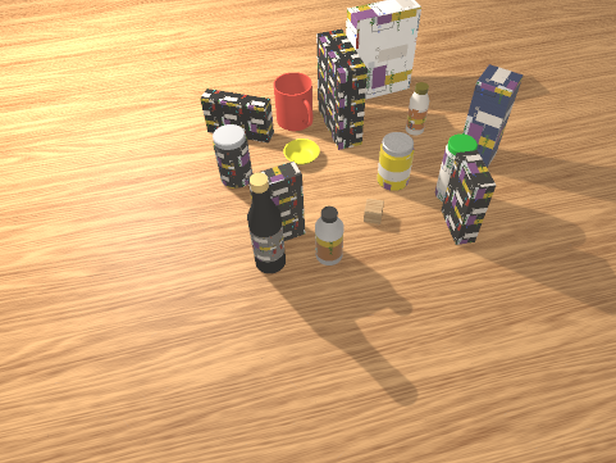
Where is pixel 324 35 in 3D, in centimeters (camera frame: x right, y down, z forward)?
(3.7, -43.6, 112.1)

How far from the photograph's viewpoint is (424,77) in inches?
53.64

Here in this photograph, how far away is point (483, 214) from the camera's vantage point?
95.0 cm

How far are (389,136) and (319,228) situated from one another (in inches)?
10.68

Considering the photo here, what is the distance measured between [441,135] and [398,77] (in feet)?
0.654

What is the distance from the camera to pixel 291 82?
4.047ft

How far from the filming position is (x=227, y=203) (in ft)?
3.615

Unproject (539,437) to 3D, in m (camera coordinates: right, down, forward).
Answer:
(0.357, 0.316, 0.786)

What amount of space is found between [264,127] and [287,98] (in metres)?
0.086

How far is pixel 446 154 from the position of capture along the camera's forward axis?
99.5cm

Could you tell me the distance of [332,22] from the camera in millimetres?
1549

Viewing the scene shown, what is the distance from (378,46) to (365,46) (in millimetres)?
35

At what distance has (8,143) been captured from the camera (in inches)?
48.94

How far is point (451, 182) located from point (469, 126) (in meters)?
0.170

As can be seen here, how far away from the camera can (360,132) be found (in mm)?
1173

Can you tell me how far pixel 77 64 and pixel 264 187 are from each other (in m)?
0.944

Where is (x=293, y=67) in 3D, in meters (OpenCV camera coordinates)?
(-0.039, -0.457, 1.408)

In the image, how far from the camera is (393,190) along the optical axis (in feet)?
3.616
